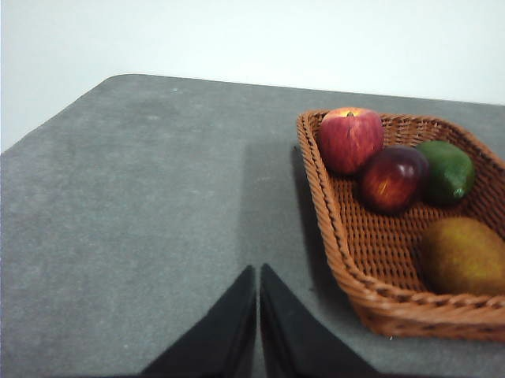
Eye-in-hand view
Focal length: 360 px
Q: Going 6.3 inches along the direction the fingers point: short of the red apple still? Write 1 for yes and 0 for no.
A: 1
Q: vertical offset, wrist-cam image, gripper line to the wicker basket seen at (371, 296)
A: 2 inches down
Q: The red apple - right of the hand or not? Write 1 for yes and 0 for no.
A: 1
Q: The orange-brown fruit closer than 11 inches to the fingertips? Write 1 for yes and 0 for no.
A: 1
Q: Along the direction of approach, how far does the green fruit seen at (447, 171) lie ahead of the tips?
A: roughly 9 inches
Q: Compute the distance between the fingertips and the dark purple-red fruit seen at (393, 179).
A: roughly 9 inches
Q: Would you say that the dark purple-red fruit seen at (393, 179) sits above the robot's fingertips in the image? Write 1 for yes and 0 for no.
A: 1
